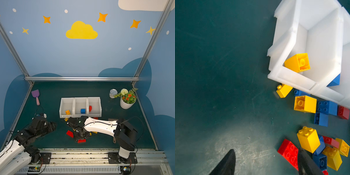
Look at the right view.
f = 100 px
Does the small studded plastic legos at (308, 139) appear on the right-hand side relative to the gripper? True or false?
True
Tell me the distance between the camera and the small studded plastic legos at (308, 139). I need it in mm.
Around 209 mm.
